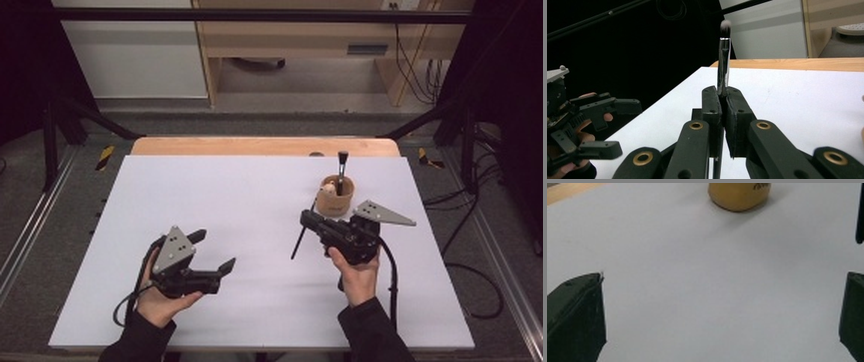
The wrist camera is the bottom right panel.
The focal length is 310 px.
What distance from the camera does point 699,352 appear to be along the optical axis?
0.243 m

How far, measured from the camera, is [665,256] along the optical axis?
330 mm

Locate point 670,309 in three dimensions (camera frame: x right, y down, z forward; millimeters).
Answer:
(-32, 33, 276)

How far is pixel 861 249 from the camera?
1.106 feet

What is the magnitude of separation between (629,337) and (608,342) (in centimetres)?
1.8

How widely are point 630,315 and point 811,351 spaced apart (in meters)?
0.154

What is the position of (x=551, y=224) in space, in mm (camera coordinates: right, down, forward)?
(-194, -60, 375)

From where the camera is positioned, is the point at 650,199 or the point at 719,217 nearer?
the point at 719,217

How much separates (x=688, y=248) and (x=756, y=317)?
116 millimetres

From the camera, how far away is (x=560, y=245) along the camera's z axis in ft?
1.128

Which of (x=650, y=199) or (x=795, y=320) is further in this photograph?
(x=650, y=199)

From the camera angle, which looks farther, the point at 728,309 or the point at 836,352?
the point at 728,309

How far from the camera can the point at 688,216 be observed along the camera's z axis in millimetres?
389

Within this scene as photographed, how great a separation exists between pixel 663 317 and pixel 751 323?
77mm

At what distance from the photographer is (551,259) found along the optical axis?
0.326 m

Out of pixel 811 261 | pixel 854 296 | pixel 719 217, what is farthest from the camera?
pixel 719 217

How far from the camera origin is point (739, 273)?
0.310 metres

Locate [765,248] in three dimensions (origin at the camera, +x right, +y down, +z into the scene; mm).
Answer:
(66, -26, 340)

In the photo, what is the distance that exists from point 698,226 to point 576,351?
0.307 m

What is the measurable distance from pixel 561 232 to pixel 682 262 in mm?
160

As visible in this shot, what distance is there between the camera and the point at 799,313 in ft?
0.896

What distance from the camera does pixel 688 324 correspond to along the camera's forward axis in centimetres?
26.4

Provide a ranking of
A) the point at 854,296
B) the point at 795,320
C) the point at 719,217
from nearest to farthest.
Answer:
the point at 854,296 → the point at 795,320 → the point at 719,217
